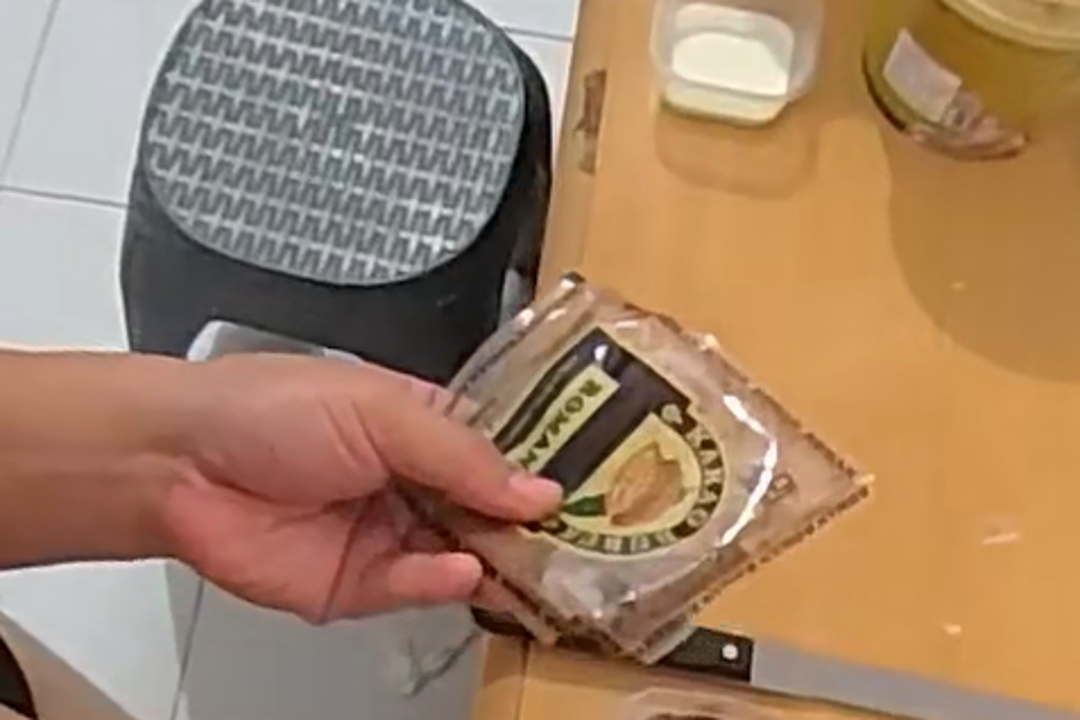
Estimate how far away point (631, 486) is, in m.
0.38
